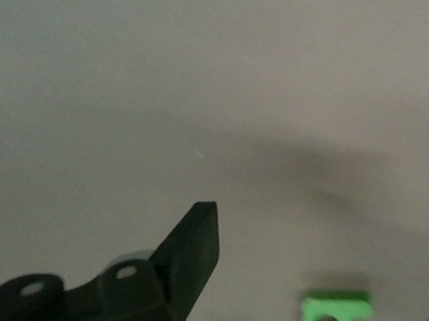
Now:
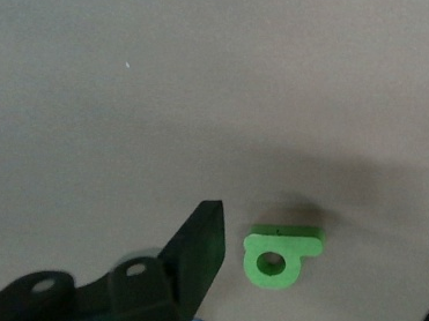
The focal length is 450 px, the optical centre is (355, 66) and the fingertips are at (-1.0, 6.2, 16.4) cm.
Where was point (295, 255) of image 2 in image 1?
[348, 317]
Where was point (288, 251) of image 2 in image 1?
[341, 313]
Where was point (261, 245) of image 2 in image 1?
[316, 308]
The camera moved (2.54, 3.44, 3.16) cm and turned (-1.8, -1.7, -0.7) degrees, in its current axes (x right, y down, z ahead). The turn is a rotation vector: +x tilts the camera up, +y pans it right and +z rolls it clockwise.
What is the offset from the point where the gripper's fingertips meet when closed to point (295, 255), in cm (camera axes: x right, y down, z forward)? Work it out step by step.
Match in image 1: (348, 317)
Lens distortion: small
Without the rotation = (348, 317) rotated by (1.8, 1.7, 0.7) degrees = (358, 299)
Parallax in x = 358 - 295 = 63 px
Pixels from centre = 358 - 355 = 3 px
Depth = (focal length × move right - pixels from centre × move ahead) / parallax = (450 × 2.54 - 3 × 3.16) / 63 = (1143 - 9.48) / 63 = 1133.52 / 63 = 18.0 cm
Right of the camera = (x - centre x) × depth / focal length = (295 - 355) × 18.0 / 450 = -2.4 cm
Down from the camera = (y - centre y) × depth / focal length = (255 - 66) × 18.0 / 450 = 7.6 cm
Offset = (right, down, depth) - fingertips = (-2.4, 7.6, 18.0) - (-1.0, 6.2, 16.4) = (-1.4, 1.4, 1.6) cm
Between the fingers? maybe
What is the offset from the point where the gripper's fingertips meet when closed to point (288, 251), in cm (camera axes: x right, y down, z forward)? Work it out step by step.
Match in image 1: (341, 313)
Lens distortion: small
Without the rotation = (341, 313) rotated by (1.8, 1.7, 0.7) degrees = (352, 295)
Parallax in x = 352 - 288 = 64 px
Pixels from centre = 352 - 355 = -3 px
Depth = (focal length × move right - pixels from centre × move ahead) / parallax = (450 × 2.54 - (-3) × 3.16) / 64 = (1143 - (-9.48)) / 64 = 1152.48 / 64 = 18.0 cm
Right of the camera = (x - centre x) × depth / focal length = (288 - 355) × 18.0 / 450 = -2.7 cm
Down from the camera = (y - centre y) × depth / focal length = (251 - 66) × 18.0 / 450 = 7.4 cm
Offset = (right, down, depth) - fingertips = (-2.7, 7.4, 18.0) - (-1.0, 6.2, 16.4) = (-1.7, 1.2, 1.6) cm
Between the fingers? maybe
